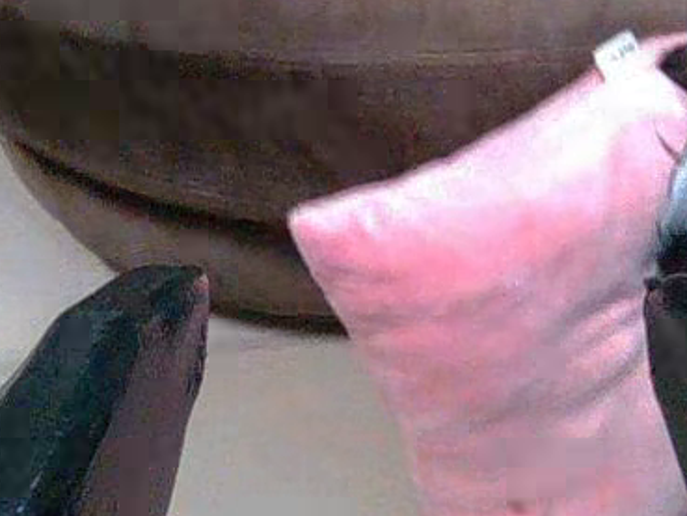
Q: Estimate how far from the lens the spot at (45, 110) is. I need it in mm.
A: 489 millimeters
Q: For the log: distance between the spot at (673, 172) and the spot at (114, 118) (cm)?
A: 32.1 centimeters
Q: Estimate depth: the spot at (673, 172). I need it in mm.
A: 371 millimeters
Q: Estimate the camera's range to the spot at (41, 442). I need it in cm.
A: 6.4 centimeters
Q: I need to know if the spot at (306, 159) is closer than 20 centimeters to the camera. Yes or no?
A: no
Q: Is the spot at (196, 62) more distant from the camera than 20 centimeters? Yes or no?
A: yes
